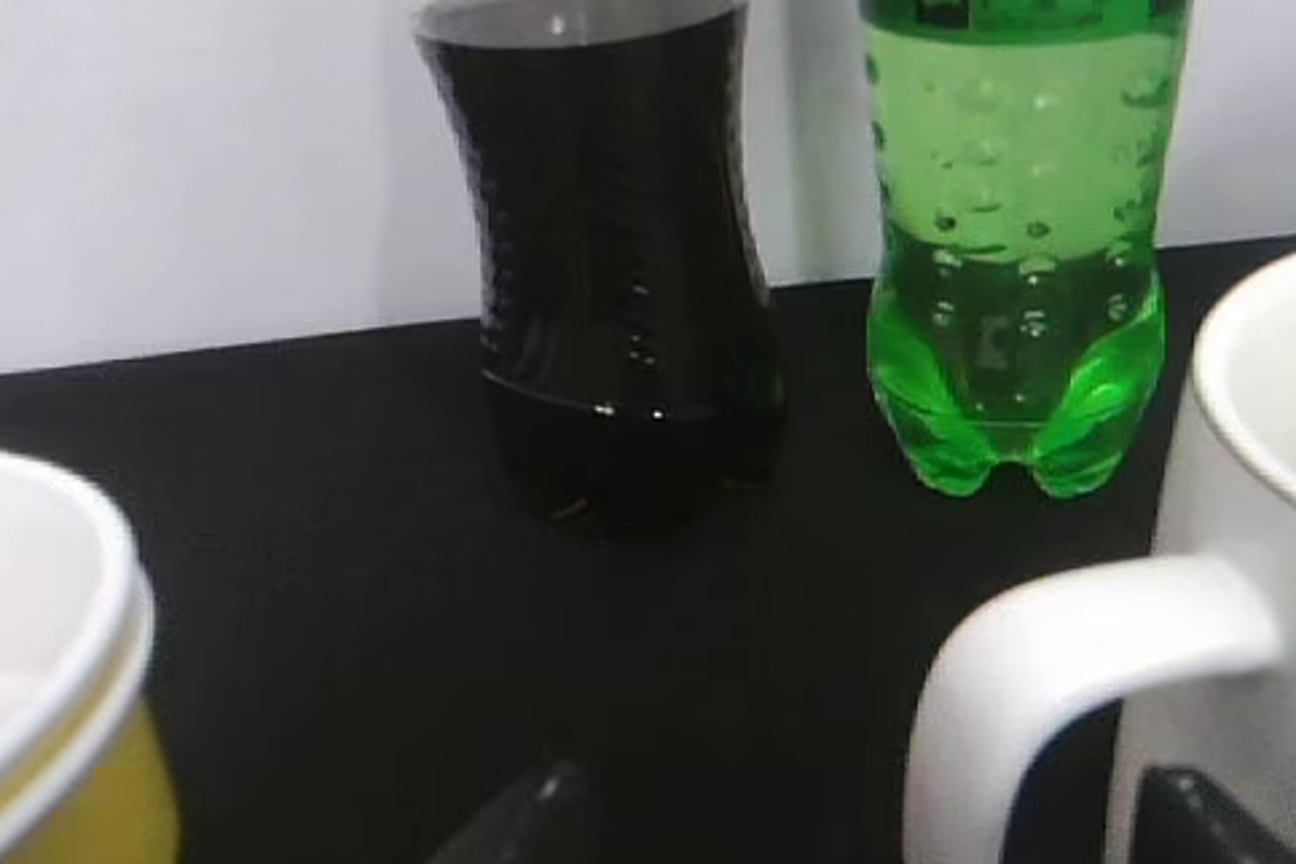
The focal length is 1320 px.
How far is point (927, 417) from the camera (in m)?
0.271
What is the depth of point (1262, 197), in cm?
36.7
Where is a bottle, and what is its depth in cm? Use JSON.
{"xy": [1023, 30], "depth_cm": 22.3}
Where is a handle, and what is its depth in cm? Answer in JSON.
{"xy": [1077, 639], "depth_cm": 12.7}
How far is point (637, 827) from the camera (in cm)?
20.3
